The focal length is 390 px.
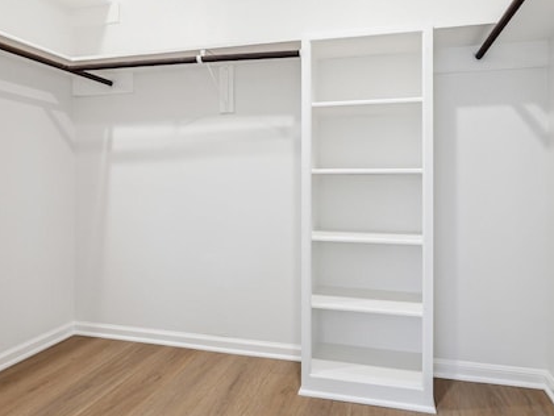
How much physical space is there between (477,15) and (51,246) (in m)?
2.96

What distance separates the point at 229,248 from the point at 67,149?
134 centimetres

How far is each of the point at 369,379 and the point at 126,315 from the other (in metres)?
1.70

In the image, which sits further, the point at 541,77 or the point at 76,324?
the point at 76,324

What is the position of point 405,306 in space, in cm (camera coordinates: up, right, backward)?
(-49, 65, -193)

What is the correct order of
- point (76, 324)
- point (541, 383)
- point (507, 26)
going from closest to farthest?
point (507, 26)
point (541, 383)
point (76, 324)

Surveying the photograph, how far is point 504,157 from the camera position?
1966 mm

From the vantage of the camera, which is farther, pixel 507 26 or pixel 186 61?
pixel 186 61

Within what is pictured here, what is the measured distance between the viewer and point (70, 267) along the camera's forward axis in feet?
9.46

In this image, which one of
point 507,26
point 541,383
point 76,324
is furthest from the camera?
point 76,324

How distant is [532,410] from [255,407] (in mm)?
1321

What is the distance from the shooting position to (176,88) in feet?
8.41

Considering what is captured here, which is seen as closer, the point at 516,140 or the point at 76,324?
the point at 516,140

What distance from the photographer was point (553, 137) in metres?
1.83

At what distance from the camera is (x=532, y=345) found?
1997 millimetres

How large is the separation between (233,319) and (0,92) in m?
1.90

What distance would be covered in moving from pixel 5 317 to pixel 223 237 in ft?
4.29

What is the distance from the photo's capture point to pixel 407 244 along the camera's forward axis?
6.27 feet

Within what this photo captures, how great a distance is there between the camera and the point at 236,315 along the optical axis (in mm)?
2533

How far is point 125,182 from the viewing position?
8.95ft

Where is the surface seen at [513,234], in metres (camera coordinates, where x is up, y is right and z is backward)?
(-0.14, 1.27, -1.98)

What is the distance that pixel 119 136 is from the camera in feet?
8.94

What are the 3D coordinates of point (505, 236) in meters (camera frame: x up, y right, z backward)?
(-0.15, 1.24, -2.00)
